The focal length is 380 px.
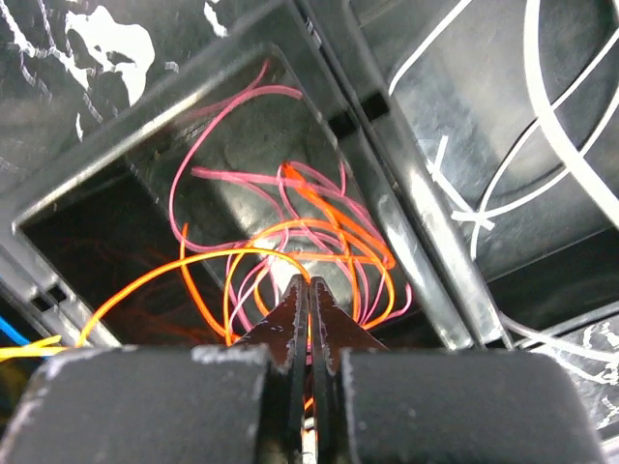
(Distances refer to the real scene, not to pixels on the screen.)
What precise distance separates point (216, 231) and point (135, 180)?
4.7 centimetres

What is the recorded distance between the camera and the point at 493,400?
31 mm

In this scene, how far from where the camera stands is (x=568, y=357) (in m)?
0.22

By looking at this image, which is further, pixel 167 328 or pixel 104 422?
pixel 167 328

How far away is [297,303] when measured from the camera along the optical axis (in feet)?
0.37

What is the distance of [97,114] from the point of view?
18.3 cm

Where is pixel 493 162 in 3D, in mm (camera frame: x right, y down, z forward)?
(86, -35, 179)

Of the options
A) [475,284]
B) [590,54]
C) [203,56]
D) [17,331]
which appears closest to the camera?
[203,56]

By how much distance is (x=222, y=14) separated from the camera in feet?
0.53

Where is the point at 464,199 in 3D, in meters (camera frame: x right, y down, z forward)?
(0.075, -0.018, 0.186)

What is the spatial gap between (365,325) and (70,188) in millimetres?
154

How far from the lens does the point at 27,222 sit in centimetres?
12.3

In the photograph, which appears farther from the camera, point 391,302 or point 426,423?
point 391,302

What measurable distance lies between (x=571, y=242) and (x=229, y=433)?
21.4 centimetres

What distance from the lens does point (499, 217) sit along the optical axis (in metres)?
0.19

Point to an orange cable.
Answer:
(194,259)

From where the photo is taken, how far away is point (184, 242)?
0.658 feet

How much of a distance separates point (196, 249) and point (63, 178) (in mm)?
97
